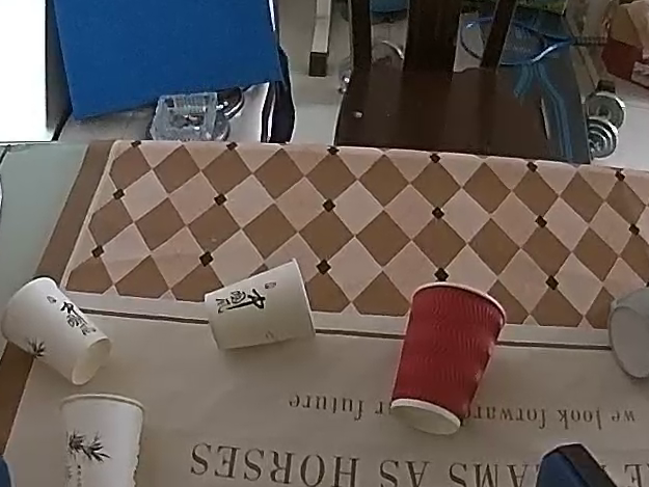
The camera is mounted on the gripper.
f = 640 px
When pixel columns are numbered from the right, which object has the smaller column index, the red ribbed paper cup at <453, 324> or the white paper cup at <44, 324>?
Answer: the red ribbed paper cup
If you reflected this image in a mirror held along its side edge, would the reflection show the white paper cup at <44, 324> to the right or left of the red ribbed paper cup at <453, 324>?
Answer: right
